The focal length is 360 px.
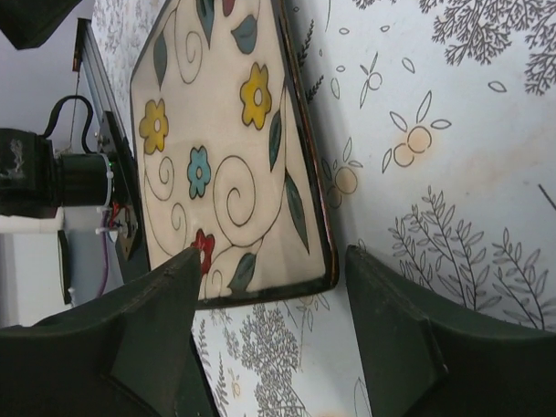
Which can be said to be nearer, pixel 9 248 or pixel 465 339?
pixel 465 339

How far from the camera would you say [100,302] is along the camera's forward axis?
0.289 ft

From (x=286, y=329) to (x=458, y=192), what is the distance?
116mm

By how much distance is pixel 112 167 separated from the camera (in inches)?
16.35

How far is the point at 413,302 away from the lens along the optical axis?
8.7 cm

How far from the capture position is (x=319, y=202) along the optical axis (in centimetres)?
14.3

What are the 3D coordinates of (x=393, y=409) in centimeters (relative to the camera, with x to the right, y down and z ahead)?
(2.9, 5.1, 9.0)

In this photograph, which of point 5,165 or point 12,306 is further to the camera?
point 12,306

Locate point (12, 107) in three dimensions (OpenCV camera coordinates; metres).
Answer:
(-0.464, -0.177, 0.618)

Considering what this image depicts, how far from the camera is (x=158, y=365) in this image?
96 millimetres

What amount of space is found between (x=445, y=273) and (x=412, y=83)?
0.07 meters

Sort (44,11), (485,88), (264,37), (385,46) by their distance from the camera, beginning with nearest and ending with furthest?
(485,88) → (385,46) → (264,37) → (44,11)

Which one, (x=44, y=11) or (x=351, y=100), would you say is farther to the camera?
(x=44, y=11)

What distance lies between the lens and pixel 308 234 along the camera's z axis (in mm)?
152

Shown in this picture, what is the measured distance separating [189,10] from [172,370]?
0.23 metres

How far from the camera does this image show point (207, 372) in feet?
0.87

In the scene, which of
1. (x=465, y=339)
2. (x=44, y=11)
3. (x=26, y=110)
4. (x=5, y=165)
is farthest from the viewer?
(x=26, y=110)

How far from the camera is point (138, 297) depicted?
9.0 centimetres

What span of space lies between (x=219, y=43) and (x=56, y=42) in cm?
51.3

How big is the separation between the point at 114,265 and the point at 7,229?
47.8 cm

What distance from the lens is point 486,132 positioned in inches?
4.33

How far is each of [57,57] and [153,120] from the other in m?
0.43

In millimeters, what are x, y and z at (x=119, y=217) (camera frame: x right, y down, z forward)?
(-191, 11, 429)
